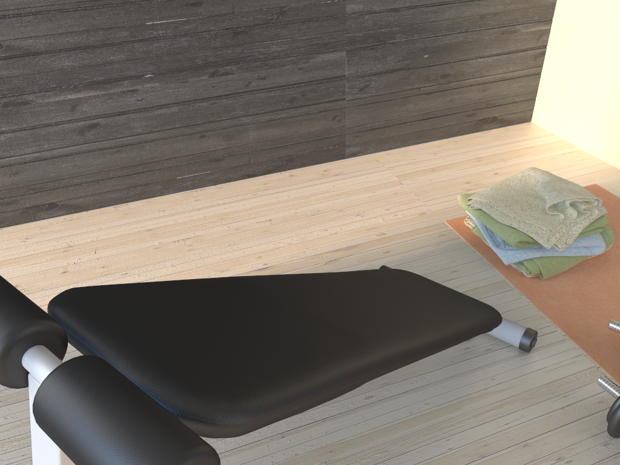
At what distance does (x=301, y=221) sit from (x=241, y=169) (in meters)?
0.44

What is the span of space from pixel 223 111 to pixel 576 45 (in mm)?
1589

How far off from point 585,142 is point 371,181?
1028 mm

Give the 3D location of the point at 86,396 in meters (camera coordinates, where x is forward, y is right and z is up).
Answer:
(0.48, -0.20, -0.15)

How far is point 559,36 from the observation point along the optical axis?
2.47m

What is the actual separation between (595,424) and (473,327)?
0.41m

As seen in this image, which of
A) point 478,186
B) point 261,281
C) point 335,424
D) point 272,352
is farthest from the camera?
point 478,186

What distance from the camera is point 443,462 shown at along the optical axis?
122 cm

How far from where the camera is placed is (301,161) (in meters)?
2.41

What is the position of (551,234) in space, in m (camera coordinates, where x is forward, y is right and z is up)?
(1.68, 0.76, -0.01)

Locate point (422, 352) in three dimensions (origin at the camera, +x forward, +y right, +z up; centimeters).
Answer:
(95, 20, -21)

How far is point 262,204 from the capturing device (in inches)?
85.8

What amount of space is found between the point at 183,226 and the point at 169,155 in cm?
32

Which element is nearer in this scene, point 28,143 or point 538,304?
point 538,304

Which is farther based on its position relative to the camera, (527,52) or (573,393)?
(527,52)

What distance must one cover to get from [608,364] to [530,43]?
5.41 ft

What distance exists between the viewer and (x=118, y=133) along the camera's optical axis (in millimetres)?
2062

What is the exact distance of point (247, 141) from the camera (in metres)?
2.27

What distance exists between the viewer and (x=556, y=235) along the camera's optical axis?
5.52 feet

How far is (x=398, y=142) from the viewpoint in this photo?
8.33 ft

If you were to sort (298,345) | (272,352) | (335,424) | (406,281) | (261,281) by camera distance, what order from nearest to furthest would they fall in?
1. (272,352)
2. (298,345)
3. (261,281)
4. (335,424)
5. (406,281)

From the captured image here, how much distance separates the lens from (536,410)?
133cm

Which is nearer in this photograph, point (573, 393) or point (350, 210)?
point (573, 393)
